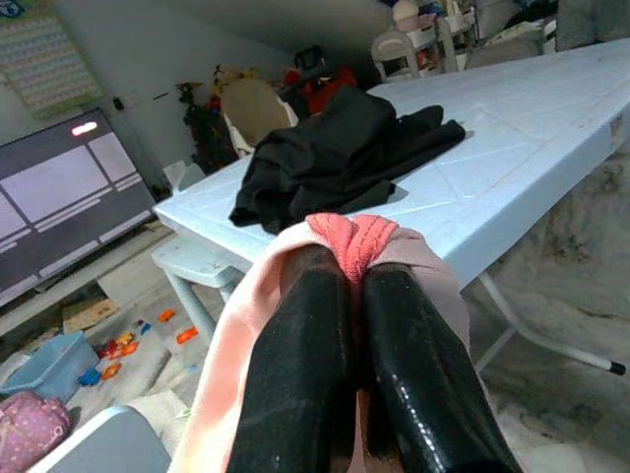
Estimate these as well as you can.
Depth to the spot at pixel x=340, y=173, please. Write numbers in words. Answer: four hundred seventy-five millimetres
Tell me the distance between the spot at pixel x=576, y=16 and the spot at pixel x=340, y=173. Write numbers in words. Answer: one thousand four millimetres
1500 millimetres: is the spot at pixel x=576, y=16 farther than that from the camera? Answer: no
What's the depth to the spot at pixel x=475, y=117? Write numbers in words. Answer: five hundred eighty-nine millimetres
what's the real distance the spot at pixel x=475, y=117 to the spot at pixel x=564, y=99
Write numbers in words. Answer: one hundred thirteen millimetres
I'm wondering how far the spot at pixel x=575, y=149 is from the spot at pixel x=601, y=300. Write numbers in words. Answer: eight hundred seventy-three millimetres
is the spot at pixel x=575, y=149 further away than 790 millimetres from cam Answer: no
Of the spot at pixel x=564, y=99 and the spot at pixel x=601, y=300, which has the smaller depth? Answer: the spot at pixel x=564, y=99
